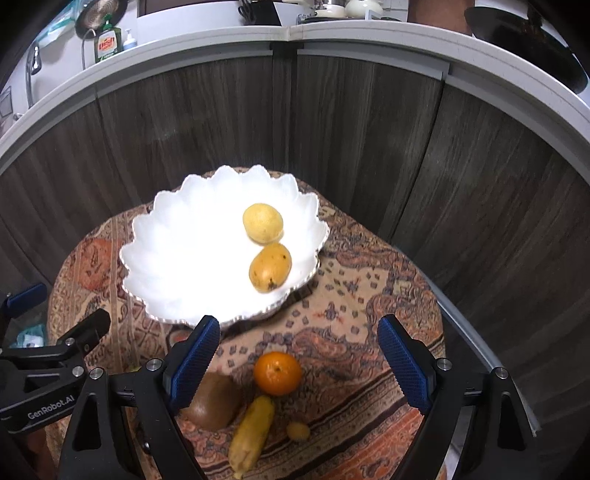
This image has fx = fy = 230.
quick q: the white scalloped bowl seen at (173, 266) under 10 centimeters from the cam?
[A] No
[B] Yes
A
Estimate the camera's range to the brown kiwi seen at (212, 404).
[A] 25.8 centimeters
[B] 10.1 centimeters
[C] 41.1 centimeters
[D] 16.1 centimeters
D
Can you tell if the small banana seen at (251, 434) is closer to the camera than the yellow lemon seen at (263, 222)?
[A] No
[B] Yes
B
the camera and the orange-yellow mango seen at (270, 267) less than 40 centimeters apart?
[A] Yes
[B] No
A
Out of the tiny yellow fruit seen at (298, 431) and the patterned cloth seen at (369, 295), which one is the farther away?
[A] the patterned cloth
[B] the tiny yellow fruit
A
